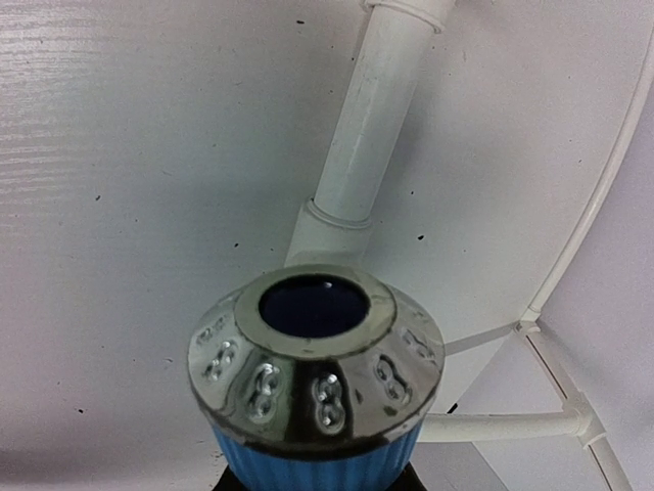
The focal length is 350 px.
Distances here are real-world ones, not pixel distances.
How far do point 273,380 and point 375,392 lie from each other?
0.02 metres

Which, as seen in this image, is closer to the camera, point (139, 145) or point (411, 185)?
point (139, 145)

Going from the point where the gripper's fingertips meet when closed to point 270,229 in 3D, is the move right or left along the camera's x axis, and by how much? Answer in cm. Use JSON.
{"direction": "left", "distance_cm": 2.5}

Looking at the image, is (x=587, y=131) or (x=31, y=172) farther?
(x=587, y=131)

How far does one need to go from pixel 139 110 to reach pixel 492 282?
0.33 meters

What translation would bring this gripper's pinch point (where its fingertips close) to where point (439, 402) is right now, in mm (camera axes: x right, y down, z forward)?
(183, 189, 393)

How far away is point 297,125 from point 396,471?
0.420 feet

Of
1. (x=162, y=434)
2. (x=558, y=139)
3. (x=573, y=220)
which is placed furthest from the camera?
(x=573, y=220)

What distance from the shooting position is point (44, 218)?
11.0 centimetres

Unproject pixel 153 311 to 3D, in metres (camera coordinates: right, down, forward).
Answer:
(-0.082, 0.032, 0.160)

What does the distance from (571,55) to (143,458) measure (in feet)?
1.54

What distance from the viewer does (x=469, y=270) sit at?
281mm

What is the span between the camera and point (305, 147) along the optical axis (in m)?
0.15

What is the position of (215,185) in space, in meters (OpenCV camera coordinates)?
(-0.043, -0.025, 0.139)

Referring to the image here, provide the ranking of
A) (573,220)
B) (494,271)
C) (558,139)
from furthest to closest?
(573,220) → (494,271) → (558,139)

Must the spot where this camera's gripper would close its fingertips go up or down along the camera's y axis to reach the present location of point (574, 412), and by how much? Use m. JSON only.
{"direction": "down", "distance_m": 0.134}

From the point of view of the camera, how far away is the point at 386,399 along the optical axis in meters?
0.06

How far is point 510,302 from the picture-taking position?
15.01 inches

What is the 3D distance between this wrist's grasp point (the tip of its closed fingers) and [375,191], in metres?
0.10

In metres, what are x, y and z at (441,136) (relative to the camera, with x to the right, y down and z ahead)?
(0.068, -0.061, 0.181)

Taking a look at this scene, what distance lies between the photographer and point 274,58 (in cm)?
12.0

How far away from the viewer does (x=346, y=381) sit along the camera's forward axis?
6.3cm

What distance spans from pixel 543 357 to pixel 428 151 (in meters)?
0.38

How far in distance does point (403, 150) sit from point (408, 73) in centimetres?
5.8

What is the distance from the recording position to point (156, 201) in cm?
13.1

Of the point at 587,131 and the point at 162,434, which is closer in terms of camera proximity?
the point at 162,434

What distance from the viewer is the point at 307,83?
0.13 m
